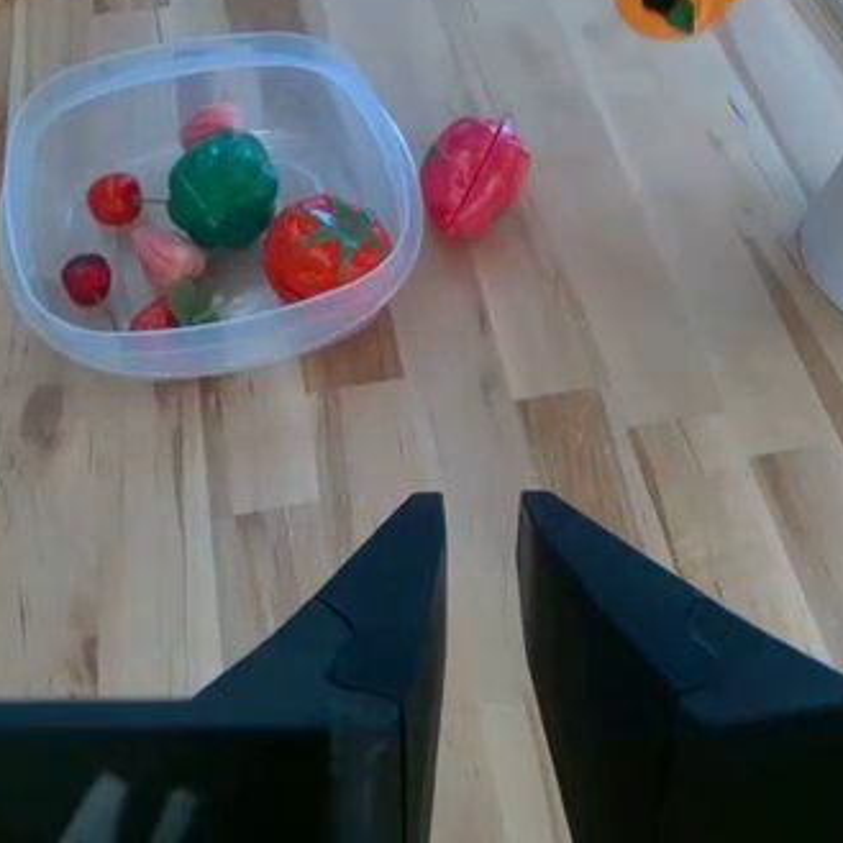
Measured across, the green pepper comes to 4.7 cm.
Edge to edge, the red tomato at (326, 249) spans 5.0 cm.
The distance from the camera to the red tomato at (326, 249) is 33.8 cm.
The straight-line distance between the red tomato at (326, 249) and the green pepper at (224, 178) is 6.5 cm.
